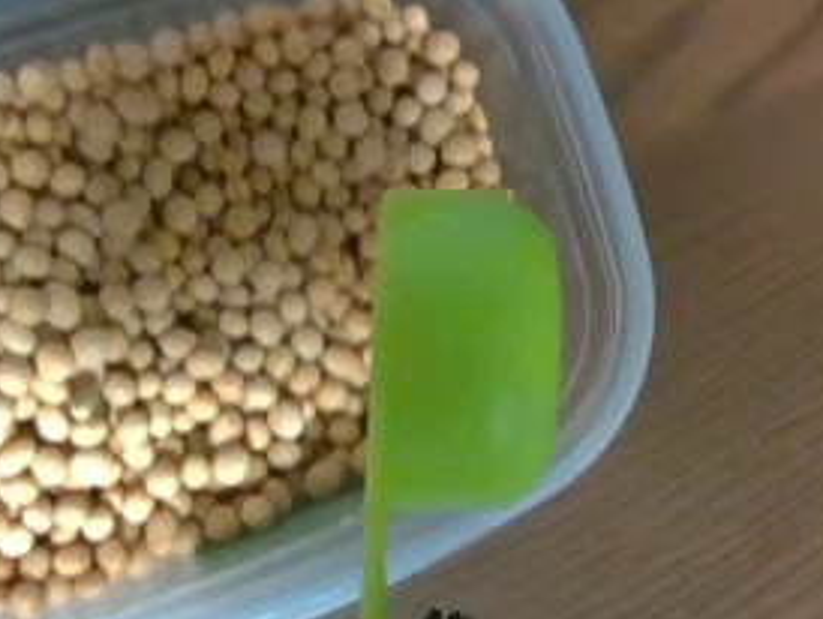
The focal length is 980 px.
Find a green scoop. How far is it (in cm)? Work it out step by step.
Location: (461, 347)
Edge pixels: (370, 457), (547, 463)
Span in pixels = sqrt((547 - 370)**2 + (463 - 457)**2) = 177 px
Actual span ~ 2.1 cm
Distance = focal length * actual span / span in pixels = 980 * 2.1 / 177 = 11.6 cm
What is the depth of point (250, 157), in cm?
19.0
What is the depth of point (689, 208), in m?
0.26
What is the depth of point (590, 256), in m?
0.18
